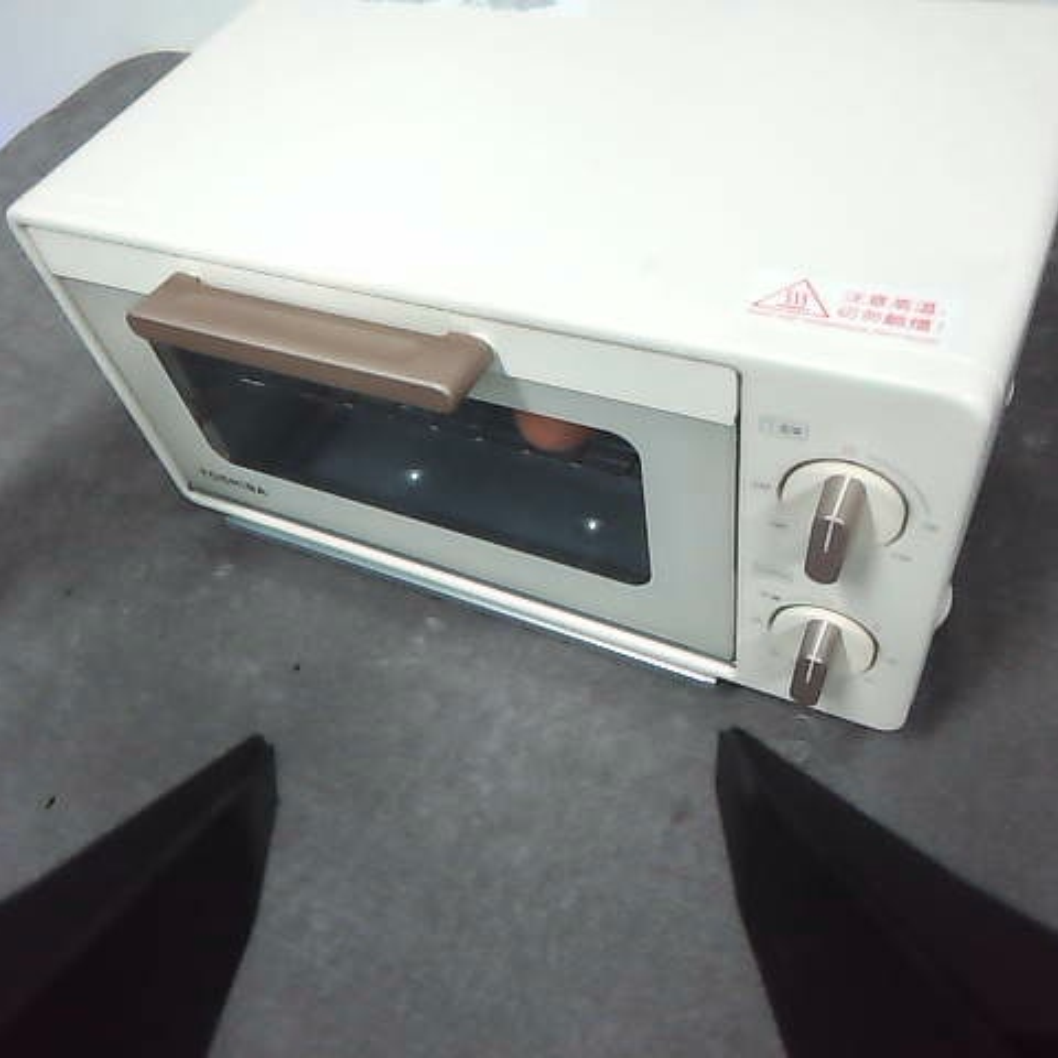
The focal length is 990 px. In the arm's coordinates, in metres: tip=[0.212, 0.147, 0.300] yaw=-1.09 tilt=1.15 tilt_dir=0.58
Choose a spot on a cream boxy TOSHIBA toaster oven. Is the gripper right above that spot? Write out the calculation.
Cream boxy TOSHIBA toaster oven: at (499, 245)
Where the gripper would land: below the picture
Offset right in the picture ≈ -0.011 m
Offset up in the picture ≈ 0.220 m
Picture right, in the arm's axes = (cos(yaw), sin(yaw)) = (cos(-1.09), sin(-1.09)) = (0.462, -0.887)
Picture up, in the arm's axes = (-sin(yaw), cos(yaw)) = (0.887, 0.462)
Move = offset right × picture right + offset up × picture up = -0.011 × (0.462, -0.887) + 0.220 × (0.887, 0.462) = (0.190, 0.111) m
New position = tip + move = (0.212, 0.147) + (0.190, 0.111) = (0.402, 0.258) m
Distance to move = √(0.190² + 0.111²) = 0.220 m
Lined up (within 0.02 m)? 0.220 ≥ 0.02, so no
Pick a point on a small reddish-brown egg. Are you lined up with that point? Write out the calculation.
Small reddish-brown egg: at (547, 430)
Where the gripper would land: below the picture
Offset right in the picture ≈ -0.008 m
Offset up in the picture ≈ 0.209 m
Picture right, in the arm's axes = (cos(yaw), sin(yaw)) = (cos(-1.09), sin(-1.09)) = (0.462, -0.887)
Picture up, in the arm's axes = (-sin(yaw), cos(yaw)) = (0.887, 0.462)
Move = offset right × picture right + offset up × picture up = -0.008 × (0.462, -0.887) + 0.209 × (0.887, 0.462) = (0.182, 0.104) m
New position = tip + move = (0.212, 0.147) + (0.182, 0.104) = (0.394, 0.251) m
Distance to move = √(0.182² + 0.104²) = 0.210 m
Lined up (within 0.02 m)? 0.210 ≥ 0.02, so no
